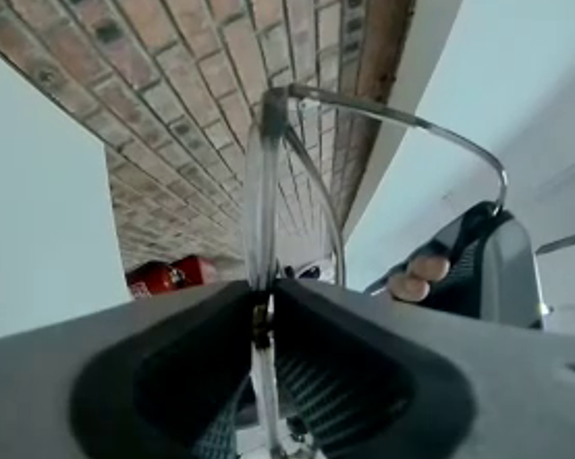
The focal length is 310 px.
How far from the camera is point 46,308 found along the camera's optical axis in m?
0.317

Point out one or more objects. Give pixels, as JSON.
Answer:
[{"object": "glasses", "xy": [266, 198]}]

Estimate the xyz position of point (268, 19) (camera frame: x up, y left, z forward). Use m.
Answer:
(0.346, 0.028, 0.441)

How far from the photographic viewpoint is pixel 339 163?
1230 mm

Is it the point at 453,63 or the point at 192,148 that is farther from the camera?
the point at 192,148

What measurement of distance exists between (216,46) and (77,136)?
291 millimetres

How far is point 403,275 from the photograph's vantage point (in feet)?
0.658

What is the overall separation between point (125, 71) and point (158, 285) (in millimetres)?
1189

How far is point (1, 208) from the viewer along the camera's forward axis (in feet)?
0.903

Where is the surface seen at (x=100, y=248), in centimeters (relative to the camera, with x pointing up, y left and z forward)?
(-4.2, 29.3, 46.2)

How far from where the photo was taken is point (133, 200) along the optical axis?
0.819 metres

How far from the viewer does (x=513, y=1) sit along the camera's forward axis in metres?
0.422

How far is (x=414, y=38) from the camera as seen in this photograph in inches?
22.57

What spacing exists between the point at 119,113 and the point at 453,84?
0.757m

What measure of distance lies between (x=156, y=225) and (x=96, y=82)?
69.4 cm

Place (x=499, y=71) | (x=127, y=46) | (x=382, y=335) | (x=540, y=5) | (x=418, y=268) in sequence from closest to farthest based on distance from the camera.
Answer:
(x=382, y=335) → (x=418, y=268) → (x=127, y=46) → (x=540, y=5) → (x=499, y=71)

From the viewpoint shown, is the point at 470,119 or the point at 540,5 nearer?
the point at 540,5

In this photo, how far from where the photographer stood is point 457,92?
0.726 meters
